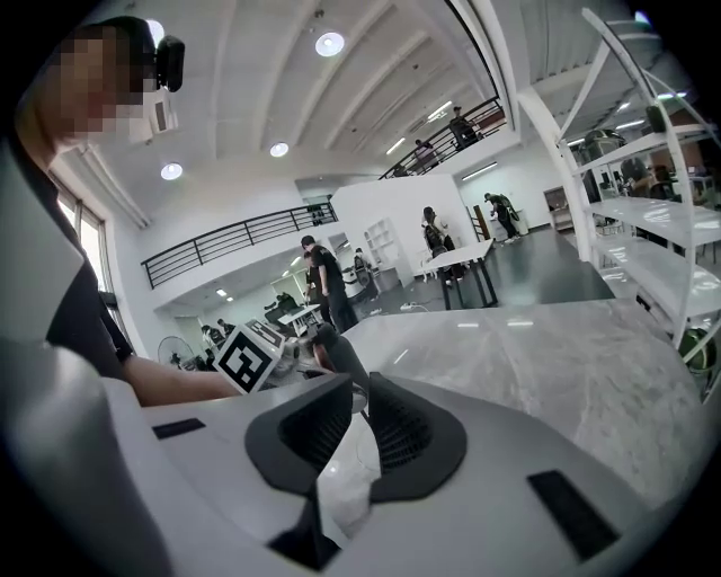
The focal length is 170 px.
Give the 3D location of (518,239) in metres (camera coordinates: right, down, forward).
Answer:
(4.261, -1.348, 3.582)

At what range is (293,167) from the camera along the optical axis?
5106mm

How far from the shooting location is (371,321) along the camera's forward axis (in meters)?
0.931

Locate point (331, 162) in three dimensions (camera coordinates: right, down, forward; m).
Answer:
(-1.245, -5.142, 5.972)

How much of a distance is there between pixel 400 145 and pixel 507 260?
7720 millimetres

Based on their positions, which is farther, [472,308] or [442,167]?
[442,167]

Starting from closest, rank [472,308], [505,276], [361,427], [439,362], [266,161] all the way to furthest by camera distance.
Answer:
[361,427] → [439,362] → [472,308] → [505,276] → [266,161]

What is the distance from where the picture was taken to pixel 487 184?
4006 mm

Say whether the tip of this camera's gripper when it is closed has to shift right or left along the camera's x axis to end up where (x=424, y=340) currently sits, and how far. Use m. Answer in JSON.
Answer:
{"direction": "right", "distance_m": 0.211}

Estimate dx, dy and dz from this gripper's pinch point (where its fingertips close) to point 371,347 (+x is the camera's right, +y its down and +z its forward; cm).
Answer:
(4.2, 18.0, 54.7)

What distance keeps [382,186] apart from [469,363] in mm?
4617

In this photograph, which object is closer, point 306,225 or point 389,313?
point 389,313

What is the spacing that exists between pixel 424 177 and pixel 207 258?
18.594 ft

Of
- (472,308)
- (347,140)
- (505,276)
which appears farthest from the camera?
(347,140)

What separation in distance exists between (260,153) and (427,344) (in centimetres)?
724.8

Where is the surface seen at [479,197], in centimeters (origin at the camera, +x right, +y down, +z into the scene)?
(366.6, -285.9, 435.5)

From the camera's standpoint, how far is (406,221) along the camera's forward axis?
3.985 meters

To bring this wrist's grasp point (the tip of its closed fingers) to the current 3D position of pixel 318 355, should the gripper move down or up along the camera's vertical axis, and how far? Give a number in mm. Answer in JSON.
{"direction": "down", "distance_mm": 76}

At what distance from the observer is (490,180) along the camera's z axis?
388.8 centimetres

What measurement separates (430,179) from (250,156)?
18.823 feet

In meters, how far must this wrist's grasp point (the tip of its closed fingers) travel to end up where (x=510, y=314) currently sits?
0.548

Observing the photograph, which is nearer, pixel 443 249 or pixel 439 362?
pixel 439 362

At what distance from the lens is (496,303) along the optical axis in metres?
1.727

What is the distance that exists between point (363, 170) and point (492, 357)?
8513mm

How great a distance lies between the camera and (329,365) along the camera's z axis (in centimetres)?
30.4

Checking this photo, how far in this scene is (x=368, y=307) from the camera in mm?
4016

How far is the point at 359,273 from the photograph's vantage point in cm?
475.9
